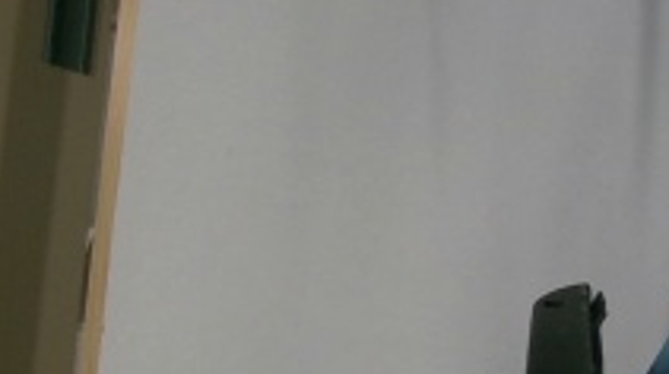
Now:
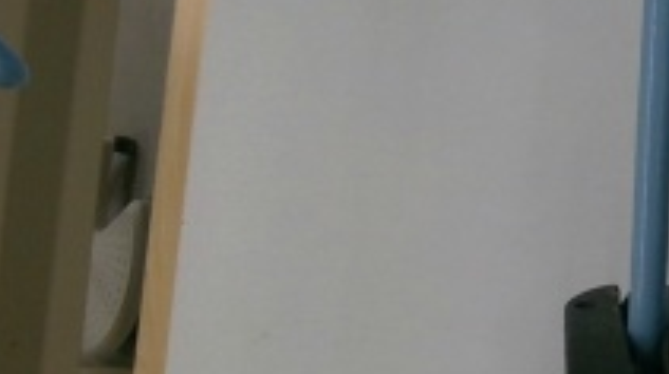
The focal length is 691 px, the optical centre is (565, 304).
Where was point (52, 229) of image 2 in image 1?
[33, 326]
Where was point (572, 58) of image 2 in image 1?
[605, 64]
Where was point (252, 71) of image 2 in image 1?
[180, 133]
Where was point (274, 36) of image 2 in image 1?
[204, 87]
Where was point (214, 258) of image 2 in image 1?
out of view
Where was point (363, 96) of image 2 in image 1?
[309, 152]
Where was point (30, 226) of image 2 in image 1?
[9, 324]
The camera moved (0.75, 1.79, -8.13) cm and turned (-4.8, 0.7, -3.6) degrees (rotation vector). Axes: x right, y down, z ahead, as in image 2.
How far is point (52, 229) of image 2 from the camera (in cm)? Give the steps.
Same point in image 1: (33, 326)
Lens distortion: small
With the camera's turn undone = (33, 326) rotated by (4.8, -0.7, 3.6) degrees = (19, 234)
Shift in x = 19 - 52 = -33 px
Pixels from centre = 19 - 565 = -546 px
Depth = (focal length · move right - pixels from centre · move ahead) / shift = (691 · 0.75 - (-546) · (-8.13)) / (-33) = (518.25 - 4438.98) / (-33) = -3920.73 / (-33) = 118.8 cm
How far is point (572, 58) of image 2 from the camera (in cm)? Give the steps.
Same point in image 1: (605, 64)
Lens distortion: small
With the camera's turn undone = (605, 64) rotated by (4.8, -0.7, 3.6) degrees = (615, 0)
Shift in y = 0 - 58 = -58 px
Pixels from centre = 0 - 304 = -304 px
Depth = (focal length · move down - pixels from centre · move ahead) / shift = (691 · 1.79 - (-304) · (-8.13)) / (-58) = (1236.89 - 2471.52) / (-58) = -1234.63 / (-58) = 21.3 cm
